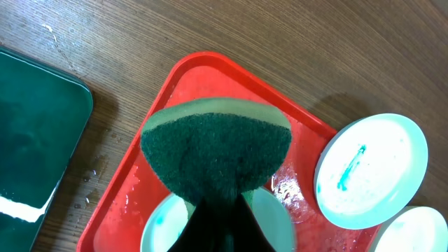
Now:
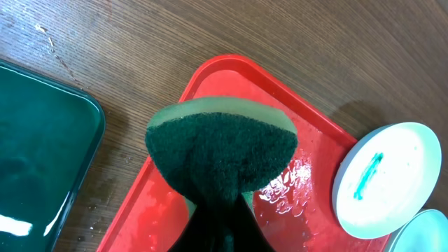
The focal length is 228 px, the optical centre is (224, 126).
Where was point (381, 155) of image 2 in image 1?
[363, 146]
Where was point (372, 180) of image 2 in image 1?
[355, 171]
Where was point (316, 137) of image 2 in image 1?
[296, 128]
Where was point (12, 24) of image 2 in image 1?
[25, 24]
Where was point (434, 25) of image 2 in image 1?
[423, 20]
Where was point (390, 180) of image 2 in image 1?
[377, 173]
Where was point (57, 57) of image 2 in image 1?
[59, 51]
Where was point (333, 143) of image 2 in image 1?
[314, 135]
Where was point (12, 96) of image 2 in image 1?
[23, 82]
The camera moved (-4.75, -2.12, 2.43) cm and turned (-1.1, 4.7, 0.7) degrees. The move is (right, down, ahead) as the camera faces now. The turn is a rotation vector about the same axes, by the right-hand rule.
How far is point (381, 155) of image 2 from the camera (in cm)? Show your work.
In image 1: (363, 146)
Lens distortion: small
Corrected for the turn = (363, 146) rotated by (1.1, -4.7, -0.7) degrees = (339, 139)
Disparity in x = 339 - 381 = -42 px
Pixels from centre = 339 - 224 = 115 px
Depth = (focal length * move right - pixels from centre * move ahead) / disparity = (228 * (-4.75) - 115 * 2.43) / (-42) = (-1083 - 279.45) / (-42) = -1362.45 / (-42) = 32.4 cm
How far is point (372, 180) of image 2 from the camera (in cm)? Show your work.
In image 1: (355, 171)
Lens distortion: small
Corrected for the turn = (355, 171) rotated by (1.1, -4.7, -0.7) degrees = (331, 163)
Disparity in x = 331 - 372 = -41 px
Pixels from centre = 331 - 224 = 107 px
Depth = (focal length * move right - pixels from centre * move ahead) / disparity = (228 * (-4.75) - 107 * 2.43) / (-41) = (-1083 - 260.01) / (-41) = -1343.01 / (-41) = 32.8 cm
